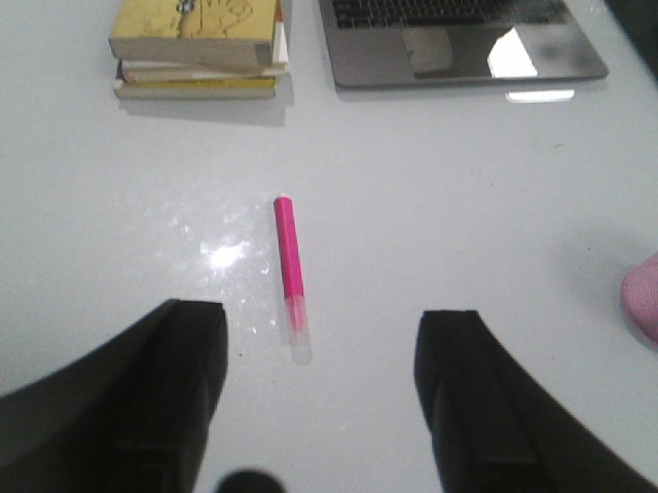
Depth comparison of point (515, 300) and point (463, 111): the farther is point (463, 111).
Depth comparison of point (181, 30) and point (36, 301): the farther is point (181, 30).
Depth comparison of point (245, 70) and point (459, 291): the farther is point (245, 70).
